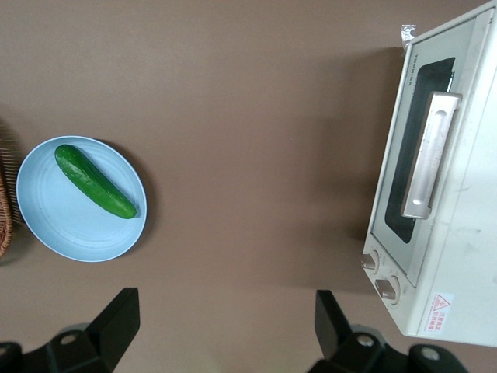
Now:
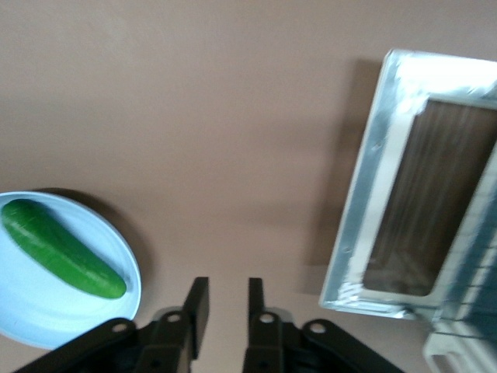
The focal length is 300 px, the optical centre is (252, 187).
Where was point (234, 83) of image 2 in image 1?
[211, 64]
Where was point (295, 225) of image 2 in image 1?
[257, 166]
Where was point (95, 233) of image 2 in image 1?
[116, 172]
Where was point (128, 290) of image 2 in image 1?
[137, 215]
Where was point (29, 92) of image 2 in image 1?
[80, 73]
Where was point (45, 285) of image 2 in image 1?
[79, 215]
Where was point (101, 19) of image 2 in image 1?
[127, 26]
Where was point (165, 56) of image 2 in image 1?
[166, 48]
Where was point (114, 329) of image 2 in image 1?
on the gripper
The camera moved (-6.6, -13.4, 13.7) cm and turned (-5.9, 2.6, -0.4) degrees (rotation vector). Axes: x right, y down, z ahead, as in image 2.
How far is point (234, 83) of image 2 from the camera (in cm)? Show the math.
Match in image 1: (211, 64)
Lens distortion: small
With the camera's turn undone = (211, 64) rotated by (5.9, -2.6, 0.4) degrees = (196, 25)
Disparity in y = 25 − 83 = -58 px
Pixels from centre = 25 − 187 = -162 px
Depth = (focal length × move down − pixels from centre × move ahead) ÷ disparity = (300 × (-13.4) − (-162) × 13.7) ÷ (-58) = (-4020 − (-2219.4)) ÷ (-58) = -1800.6 ÷ (-58) = 31.0 cm
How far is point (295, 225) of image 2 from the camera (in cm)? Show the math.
Match in image 1: (257, 166)
Lens distortion: small
With the camera's turn undone = (257, 166) rotated by (5.9, -2.6, 0.4) degrees = (244, 135)
Disparity in y = 135 − 225 = -90 px
Pixels from centre = 135 − 187 = -52 px
Depth = (focal length × move down − pixels from centre × move ahead) ÷ disparity = (300 × (-13.4) − (-52) × 13.7) ÷ (-90) = (-4020 − (-712.4)) ÷ (-90) = -3307.6 ÷ (-90) = 36.8 cm
